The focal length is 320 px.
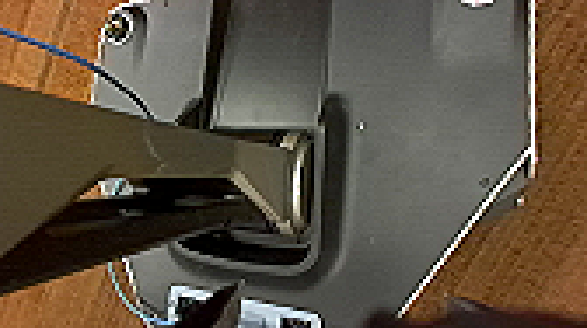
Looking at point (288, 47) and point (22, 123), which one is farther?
point (288, 47)

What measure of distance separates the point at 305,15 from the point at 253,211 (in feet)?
1.028

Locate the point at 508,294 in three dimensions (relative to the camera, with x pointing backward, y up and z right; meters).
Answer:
(-0.558, -0.233, 0.382)

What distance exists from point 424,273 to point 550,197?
34.7 cm

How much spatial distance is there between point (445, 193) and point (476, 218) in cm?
4.1

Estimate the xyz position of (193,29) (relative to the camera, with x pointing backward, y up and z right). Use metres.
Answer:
(-0.481, 0.206, -0.151)

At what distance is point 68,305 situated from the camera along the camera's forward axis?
2.987 feet

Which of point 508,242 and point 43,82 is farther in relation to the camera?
point 43,82

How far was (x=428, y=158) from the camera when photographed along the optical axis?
1.205 feet

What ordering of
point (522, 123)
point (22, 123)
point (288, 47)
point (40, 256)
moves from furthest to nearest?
1. point (288, 47)
2. point (522, 123)
3. point (40, 256)
4. point (22, 123)

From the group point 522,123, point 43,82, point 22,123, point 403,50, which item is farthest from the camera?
point 43,82

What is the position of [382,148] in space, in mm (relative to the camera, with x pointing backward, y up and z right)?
(-379, 19, 108)

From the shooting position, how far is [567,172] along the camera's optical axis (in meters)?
0.530

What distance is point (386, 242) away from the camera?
370 mm

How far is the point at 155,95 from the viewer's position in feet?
1.608

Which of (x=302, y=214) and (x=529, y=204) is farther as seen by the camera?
(x=529, y=204)

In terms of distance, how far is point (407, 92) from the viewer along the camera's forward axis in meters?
0.379

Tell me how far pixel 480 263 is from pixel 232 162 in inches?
22.03

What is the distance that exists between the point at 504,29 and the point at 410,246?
0.266 metres

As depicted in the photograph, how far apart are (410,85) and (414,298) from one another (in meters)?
0.248

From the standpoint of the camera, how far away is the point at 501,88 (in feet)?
1.150

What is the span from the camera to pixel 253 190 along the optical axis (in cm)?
28.2

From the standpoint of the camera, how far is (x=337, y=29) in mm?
406
